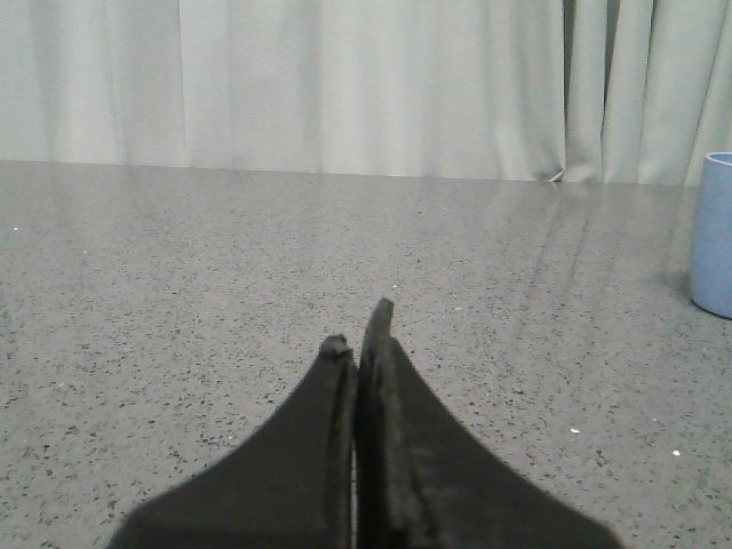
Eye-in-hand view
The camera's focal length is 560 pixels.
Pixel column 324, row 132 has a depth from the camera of 775 mm.
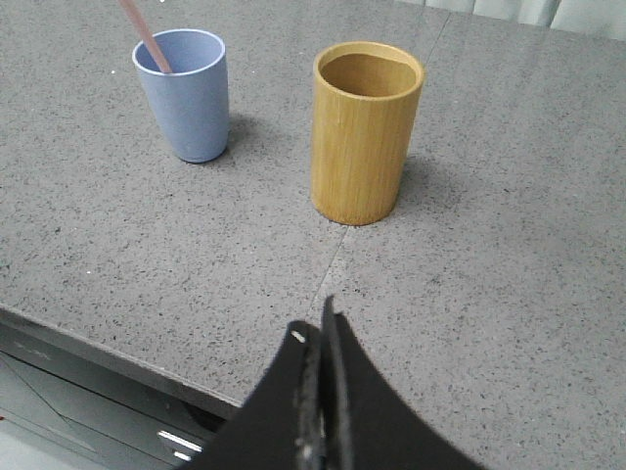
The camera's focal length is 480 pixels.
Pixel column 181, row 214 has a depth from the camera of 434 mm.
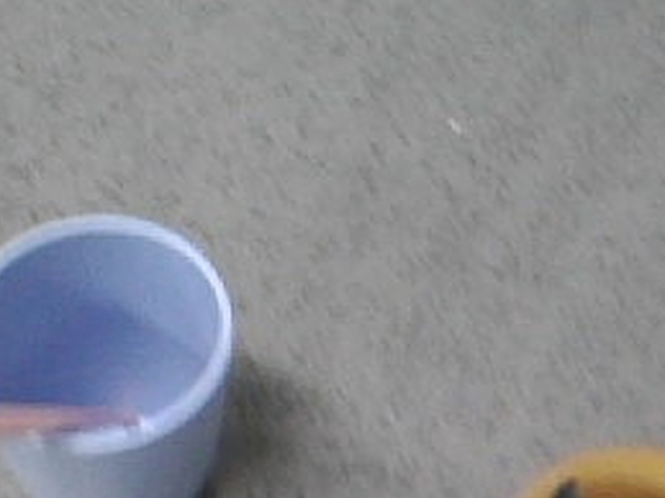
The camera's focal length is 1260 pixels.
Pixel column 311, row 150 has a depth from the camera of 544 mm.
